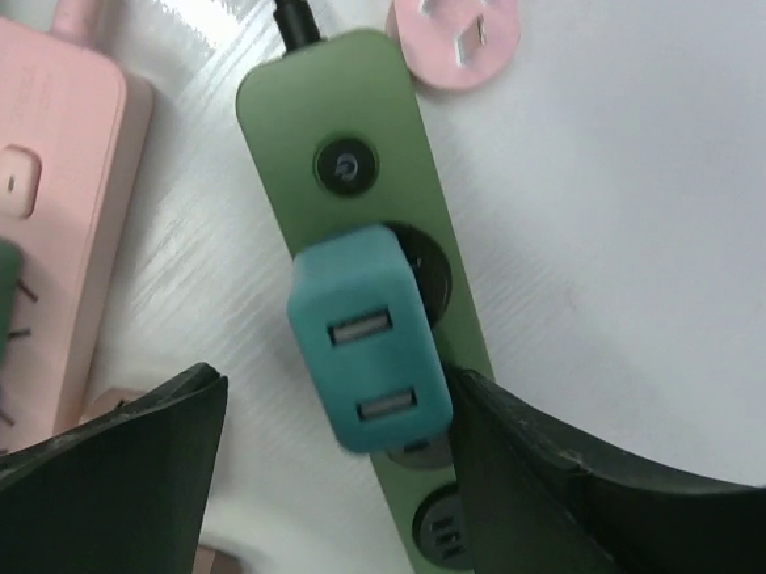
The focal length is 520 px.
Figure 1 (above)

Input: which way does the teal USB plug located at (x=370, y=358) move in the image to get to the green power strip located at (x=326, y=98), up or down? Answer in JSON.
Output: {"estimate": "up"}
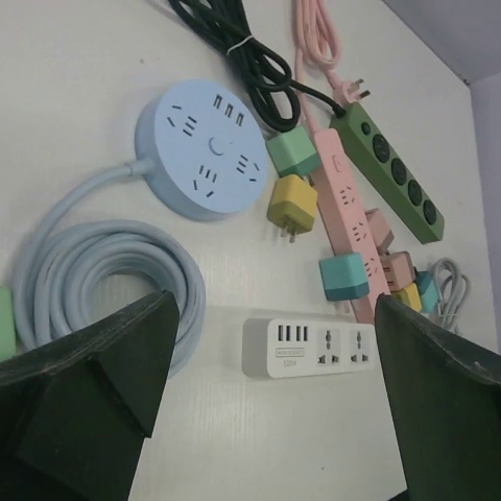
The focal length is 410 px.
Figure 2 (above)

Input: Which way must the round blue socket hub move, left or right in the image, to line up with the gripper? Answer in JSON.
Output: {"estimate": "right"}
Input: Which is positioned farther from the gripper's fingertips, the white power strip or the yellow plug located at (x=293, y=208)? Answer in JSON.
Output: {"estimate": "yellow plug"}
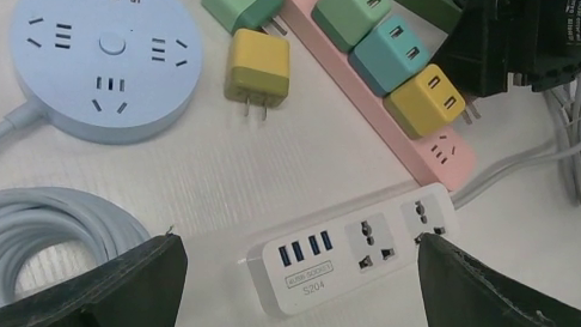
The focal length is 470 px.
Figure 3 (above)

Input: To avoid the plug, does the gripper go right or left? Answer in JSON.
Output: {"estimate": "left"}
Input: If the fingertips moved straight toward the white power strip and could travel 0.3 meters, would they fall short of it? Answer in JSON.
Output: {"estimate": false}
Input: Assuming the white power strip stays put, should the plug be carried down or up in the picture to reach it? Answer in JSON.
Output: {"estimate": "down"}
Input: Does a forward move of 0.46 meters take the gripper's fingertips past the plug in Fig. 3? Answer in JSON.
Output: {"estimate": true}
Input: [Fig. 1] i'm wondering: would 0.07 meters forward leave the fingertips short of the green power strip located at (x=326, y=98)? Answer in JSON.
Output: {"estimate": false}
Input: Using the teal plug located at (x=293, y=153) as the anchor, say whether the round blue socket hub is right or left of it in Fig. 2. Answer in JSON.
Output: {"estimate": "left"}
